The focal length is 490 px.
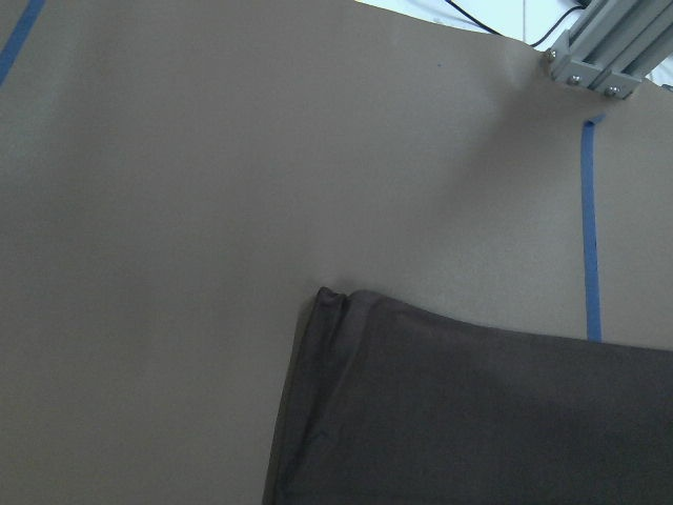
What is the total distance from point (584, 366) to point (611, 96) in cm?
22.5

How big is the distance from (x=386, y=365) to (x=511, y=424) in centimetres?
8.0

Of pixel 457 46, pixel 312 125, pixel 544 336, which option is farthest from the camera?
pixel 457 46

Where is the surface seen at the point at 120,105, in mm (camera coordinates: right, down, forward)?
(-137, -95, 309)

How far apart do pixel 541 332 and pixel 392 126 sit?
0.169m

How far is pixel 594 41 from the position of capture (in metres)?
0.346

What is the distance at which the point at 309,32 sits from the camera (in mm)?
359

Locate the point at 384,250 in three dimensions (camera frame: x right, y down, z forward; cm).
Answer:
(3.0, -0.3, 30.9)

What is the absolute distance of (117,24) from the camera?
1.083 feet

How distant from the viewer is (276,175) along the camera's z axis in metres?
0.313

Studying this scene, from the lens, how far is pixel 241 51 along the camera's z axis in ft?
1.121

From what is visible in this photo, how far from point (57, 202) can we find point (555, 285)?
31.1 centimetres

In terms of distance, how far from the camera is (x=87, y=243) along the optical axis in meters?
0.275

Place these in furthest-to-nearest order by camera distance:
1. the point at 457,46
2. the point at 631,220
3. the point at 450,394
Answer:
the point at 457,46 > the point at 631,220 > the point at 450,394

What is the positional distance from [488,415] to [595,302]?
11.1cm

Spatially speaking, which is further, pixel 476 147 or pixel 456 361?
pixel 476 147

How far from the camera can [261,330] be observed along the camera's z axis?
0.908 ft

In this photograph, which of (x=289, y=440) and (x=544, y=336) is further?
(x=544, y=336)

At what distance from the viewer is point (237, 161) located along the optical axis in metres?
0.311

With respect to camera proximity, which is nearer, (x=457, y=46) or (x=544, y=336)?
(x=544, y=336)

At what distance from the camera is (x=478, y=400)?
284 mm

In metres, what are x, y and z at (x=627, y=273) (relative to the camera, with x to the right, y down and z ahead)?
(0.200, 0.012, 0.336)

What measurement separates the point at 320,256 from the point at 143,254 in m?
0.102
